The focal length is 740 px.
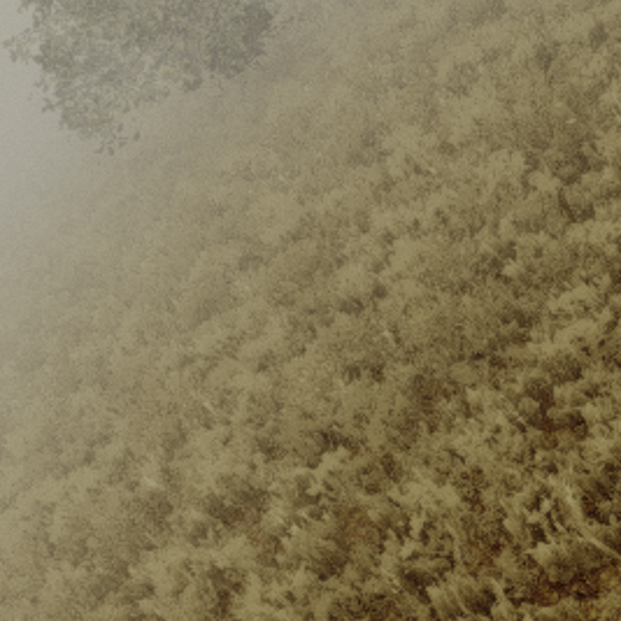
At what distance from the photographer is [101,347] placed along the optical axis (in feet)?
36.9

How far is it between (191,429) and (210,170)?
7791 mm

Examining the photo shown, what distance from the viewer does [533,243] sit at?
6.41 m

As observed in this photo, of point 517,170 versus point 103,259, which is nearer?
point 517,170

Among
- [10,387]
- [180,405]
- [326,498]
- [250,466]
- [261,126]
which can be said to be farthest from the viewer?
[261,126]

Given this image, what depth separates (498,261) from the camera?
694cm

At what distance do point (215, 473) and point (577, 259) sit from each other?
11.5 ft

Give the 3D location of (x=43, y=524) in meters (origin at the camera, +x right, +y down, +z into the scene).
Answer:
(-3.41, 2.74, 9.02)

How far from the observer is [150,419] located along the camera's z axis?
8387mm

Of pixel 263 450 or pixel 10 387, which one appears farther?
pixel 10 387

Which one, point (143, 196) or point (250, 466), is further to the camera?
point (143, 196)

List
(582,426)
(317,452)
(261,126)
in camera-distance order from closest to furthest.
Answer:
1. (582,426)
2. (317,452)
3. (261,126)

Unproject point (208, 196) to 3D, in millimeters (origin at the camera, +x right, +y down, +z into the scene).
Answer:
(-1868, -1957, 13576)

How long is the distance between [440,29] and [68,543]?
9277 mm

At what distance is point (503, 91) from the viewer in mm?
8557

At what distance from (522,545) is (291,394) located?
9.88 ft

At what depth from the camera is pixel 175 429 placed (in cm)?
777

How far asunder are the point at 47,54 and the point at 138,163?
4.99m

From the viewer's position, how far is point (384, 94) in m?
11.9

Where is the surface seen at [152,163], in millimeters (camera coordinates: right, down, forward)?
(-3766, -3333, 17863)

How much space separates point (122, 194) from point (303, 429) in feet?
46.2

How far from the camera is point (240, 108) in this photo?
17.0 m

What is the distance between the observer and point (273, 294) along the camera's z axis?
9.06 m
